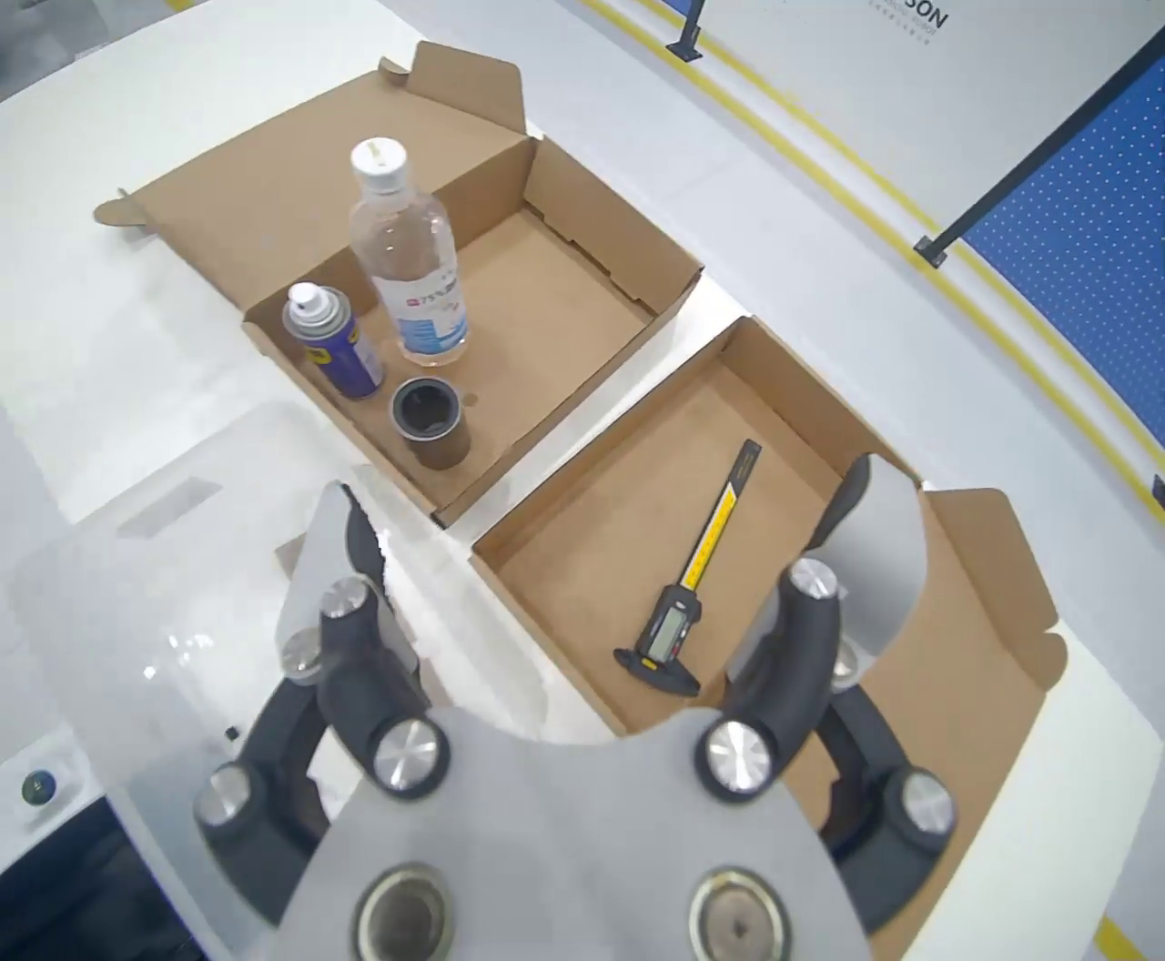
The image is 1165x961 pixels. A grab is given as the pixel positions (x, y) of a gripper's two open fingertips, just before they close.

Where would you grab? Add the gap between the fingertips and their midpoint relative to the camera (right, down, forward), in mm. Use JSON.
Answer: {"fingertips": [[337, 208], [452, 194]], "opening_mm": 70, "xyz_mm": [-111, -156, 254]}

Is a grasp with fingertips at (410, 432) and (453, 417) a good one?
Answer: No

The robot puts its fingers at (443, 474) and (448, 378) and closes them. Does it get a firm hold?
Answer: Yes

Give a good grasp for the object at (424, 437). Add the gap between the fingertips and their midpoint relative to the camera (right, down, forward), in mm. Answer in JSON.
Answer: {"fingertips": [[389, 441], [474, 408]], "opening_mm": 69, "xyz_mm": [-114, -29, 336]}

